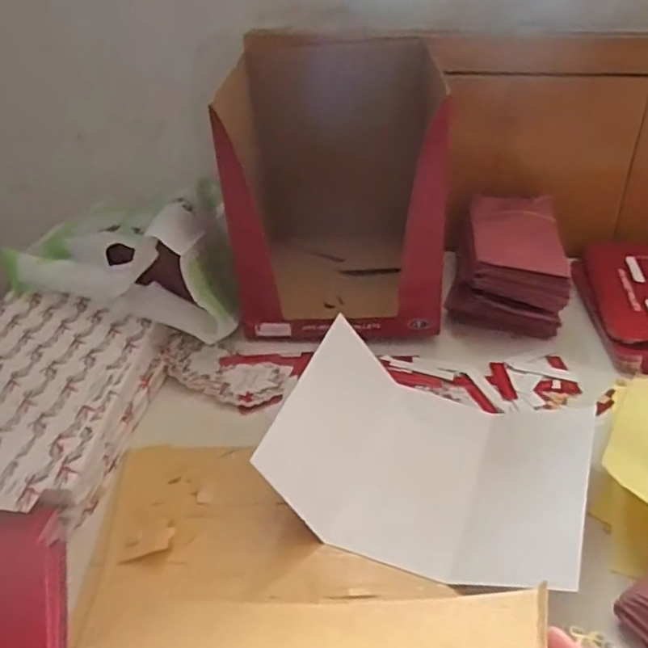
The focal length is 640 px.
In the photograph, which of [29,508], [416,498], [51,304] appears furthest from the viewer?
[51,304]

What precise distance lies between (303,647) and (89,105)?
781 mm

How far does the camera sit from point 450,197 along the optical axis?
2.554ft

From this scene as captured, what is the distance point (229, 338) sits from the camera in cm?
66.1

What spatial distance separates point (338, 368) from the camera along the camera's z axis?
51.7 centimetres

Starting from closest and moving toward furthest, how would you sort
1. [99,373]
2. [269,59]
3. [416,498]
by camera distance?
[416,498] < [99,373] < [269,59]

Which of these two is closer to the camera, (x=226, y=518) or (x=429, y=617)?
(x=429, y=617)

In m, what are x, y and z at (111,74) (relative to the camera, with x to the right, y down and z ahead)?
(-0.273, -0.321, 0.825)

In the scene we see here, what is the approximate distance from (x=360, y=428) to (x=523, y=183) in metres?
0.430

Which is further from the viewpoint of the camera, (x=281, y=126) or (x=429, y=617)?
(x=281, y=126)

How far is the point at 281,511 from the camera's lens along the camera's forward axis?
0.484 meters

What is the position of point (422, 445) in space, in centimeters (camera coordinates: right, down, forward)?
(7.9, 9.8, 51.4)

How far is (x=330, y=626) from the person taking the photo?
312mm

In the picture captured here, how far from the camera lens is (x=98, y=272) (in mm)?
655

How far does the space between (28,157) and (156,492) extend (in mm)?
641

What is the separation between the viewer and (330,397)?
19.68 inches

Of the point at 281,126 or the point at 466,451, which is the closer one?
the point at 466,451

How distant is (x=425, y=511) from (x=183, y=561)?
178mm

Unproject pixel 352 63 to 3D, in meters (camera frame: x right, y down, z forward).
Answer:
(0.033, -0.304, 0.746)

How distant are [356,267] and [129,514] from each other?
1.299 ft

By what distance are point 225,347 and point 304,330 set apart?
0.272 feet

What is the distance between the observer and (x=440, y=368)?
0.618 meters

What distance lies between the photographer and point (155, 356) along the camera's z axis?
0.620 m
